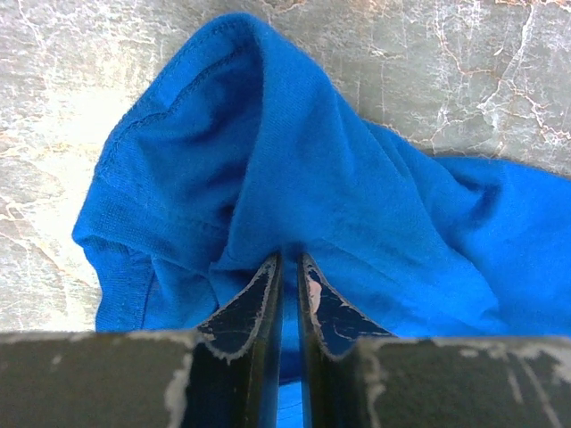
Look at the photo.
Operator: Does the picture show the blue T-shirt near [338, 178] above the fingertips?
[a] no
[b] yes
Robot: [b]
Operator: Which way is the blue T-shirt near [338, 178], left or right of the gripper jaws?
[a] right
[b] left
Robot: [a]
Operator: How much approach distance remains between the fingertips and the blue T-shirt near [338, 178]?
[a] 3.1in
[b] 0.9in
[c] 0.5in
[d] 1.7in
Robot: [c]
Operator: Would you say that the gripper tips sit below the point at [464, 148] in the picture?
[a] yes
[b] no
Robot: [a]
